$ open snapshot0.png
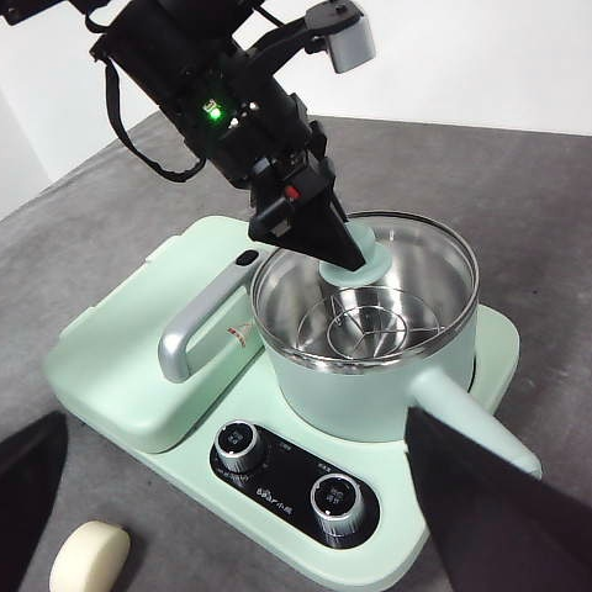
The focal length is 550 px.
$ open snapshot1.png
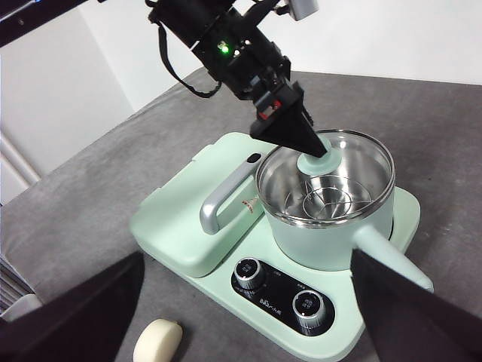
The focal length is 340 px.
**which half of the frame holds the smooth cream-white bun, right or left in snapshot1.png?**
left

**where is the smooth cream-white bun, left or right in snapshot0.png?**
left

